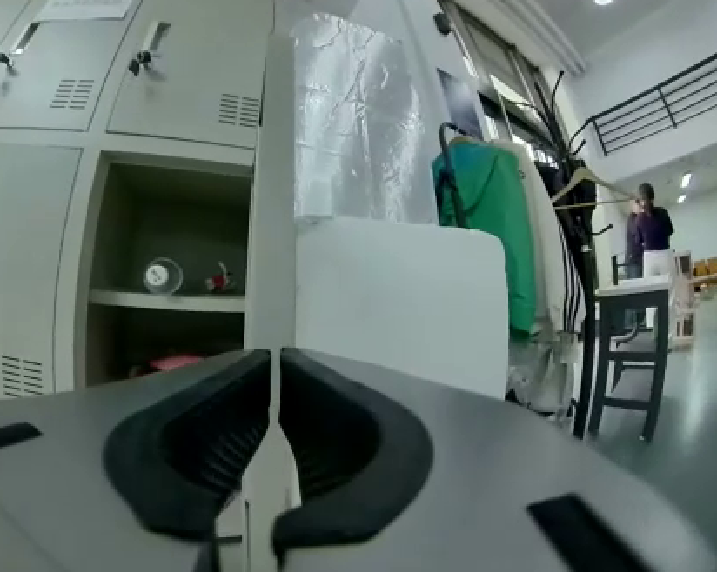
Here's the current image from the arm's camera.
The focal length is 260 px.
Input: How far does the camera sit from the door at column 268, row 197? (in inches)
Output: 4.0
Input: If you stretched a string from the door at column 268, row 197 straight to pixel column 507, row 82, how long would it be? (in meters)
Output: 4.342
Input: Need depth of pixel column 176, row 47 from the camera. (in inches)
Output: 10.3
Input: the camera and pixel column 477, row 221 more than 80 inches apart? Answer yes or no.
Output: no
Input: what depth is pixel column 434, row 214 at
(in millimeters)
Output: 683
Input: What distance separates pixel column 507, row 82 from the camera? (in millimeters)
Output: 2864
